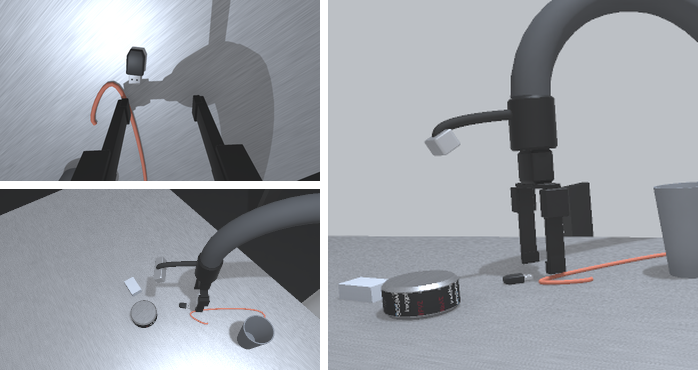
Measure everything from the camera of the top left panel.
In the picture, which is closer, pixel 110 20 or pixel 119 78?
pixel 110 20

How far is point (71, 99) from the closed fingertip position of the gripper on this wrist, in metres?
0.10

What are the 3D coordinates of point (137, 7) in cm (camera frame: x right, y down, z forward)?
(-2.0, -7.4, 15.5)

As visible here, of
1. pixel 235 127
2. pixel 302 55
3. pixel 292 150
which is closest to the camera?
pixel 302 55

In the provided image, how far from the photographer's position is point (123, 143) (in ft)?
0.79

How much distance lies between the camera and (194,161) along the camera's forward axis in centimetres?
26.1

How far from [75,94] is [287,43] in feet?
0.76

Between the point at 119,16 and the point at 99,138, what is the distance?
0.16 meters

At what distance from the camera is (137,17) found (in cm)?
16.0

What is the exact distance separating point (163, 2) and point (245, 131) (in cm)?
19.1

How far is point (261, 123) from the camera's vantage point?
0.744 feet

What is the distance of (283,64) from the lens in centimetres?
18.6

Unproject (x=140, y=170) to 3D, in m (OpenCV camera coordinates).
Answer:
(-0.029, 0.123, 0.269)

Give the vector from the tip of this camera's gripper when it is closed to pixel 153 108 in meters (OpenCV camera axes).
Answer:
(-0.009, 0.004, 0.011)

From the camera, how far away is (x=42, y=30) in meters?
0.16

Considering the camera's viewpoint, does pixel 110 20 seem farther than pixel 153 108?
No

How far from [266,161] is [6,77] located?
0.35 metres

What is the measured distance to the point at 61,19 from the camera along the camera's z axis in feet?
0.52

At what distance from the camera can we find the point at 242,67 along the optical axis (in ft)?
0.61

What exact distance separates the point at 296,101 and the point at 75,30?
25.8 centimetres

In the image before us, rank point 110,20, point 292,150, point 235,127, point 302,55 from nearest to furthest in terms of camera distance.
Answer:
point 110,20 < point 302,55 < point 235,127 < point 292,150

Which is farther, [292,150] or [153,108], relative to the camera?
[292,150]

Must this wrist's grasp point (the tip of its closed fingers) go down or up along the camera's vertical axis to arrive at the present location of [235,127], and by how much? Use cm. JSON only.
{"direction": "down", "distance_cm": 3.1}

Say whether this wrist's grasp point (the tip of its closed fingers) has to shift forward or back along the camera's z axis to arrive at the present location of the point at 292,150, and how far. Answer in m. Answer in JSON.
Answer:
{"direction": "forward", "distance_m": 0.054}

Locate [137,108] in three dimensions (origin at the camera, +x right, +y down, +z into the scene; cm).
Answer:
(-2.7, 2.1, 21.0)

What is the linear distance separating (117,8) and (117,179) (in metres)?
0.25

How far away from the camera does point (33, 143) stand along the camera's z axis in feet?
0.78
